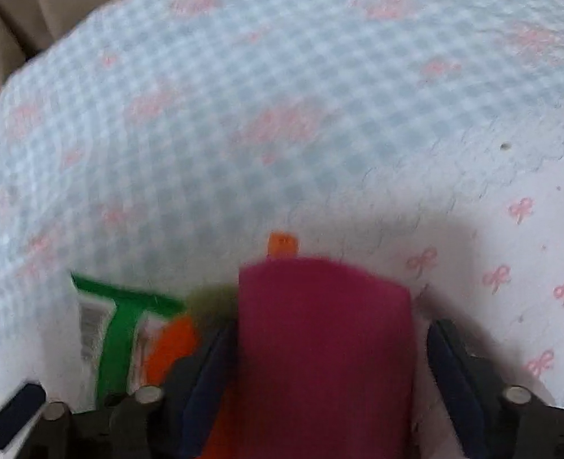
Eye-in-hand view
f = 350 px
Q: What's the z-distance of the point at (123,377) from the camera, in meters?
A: roughly 0.144 m
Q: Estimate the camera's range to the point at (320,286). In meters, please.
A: roughly 0.098 m
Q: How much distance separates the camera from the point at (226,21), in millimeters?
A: roughly 249 mm
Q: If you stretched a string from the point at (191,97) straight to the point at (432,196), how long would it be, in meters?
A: roughly 0.178 m
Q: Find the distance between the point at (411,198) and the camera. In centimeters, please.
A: roughly 16.4 cm
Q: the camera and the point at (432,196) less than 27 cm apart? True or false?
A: true
